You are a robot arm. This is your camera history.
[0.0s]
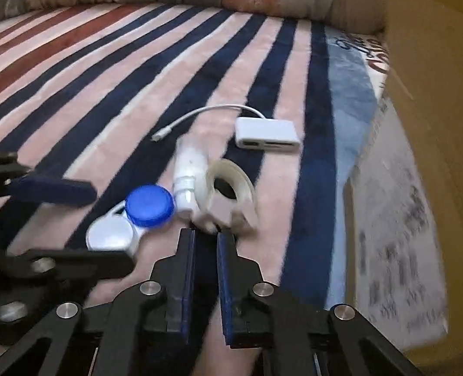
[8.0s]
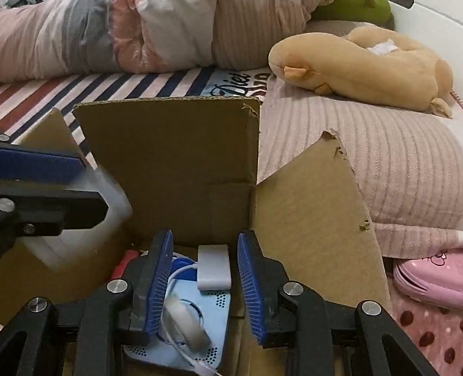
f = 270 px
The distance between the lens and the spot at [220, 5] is 45.4 centimetres.
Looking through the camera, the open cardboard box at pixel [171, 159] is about 18.4 centimetres away.
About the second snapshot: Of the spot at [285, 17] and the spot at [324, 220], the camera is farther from the spot at [285, 17].
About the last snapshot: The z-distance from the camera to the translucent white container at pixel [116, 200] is 13.3 centimetres.
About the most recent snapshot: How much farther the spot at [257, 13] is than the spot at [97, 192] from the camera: 34.9 centimetres.
